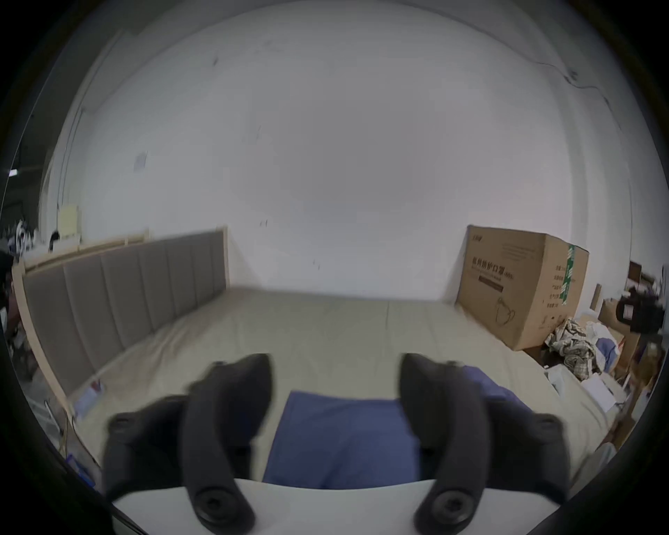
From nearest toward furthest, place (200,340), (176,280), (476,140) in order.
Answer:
(200,340) → (176,280) → (476,140)

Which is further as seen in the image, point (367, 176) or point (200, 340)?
point (367, 176)

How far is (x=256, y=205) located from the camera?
109.8 cm

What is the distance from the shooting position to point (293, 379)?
486 mm

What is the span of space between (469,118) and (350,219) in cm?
110.5

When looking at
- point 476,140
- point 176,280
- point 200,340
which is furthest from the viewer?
point 476,140

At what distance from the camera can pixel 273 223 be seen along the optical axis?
1118mm

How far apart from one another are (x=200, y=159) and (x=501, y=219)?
2114 mm

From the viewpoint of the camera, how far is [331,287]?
118.2 cm

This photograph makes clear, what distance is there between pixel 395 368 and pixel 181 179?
5.644 ft

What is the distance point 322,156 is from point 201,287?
0.97 metres

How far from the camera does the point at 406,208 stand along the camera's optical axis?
104.7cm

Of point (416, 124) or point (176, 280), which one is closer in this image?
point (176, 280)

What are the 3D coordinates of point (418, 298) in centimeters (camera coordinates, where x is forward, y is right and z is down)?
(116.4, 52.2, 19.2)

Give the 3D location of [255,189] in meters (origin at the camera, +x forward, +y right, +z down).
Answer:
(1.075, -0.483, -0.477)

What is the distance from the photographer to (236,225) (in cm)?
113.1

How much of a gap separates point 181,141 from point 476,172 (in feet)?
6.91

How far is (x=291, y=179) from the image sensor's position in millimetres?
1052

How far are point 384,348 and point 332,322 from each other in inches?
10.68

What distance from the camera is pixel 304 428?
335 millimetres

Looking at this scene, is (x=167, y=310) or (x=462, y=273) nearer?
(x=167, y=310)

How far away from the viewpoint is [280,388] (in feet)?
1.47

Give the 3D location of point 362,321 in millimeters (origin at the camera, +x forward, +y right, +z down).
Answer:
(858, 121, 240)
